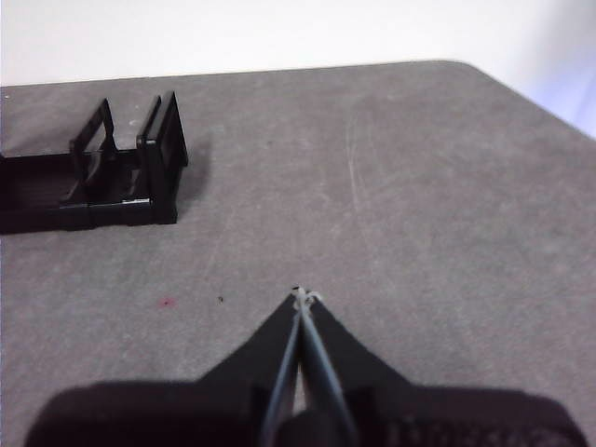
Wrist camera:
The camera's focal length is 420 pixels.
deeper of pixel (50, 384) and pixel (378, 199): Pixel (378, 199)
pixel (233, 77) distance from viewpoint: 68.6 cm
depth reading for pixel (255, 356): 8.9 cm
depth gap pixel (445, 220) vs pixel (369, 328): 9.2 cm
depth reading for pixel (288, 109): 57.4 cm
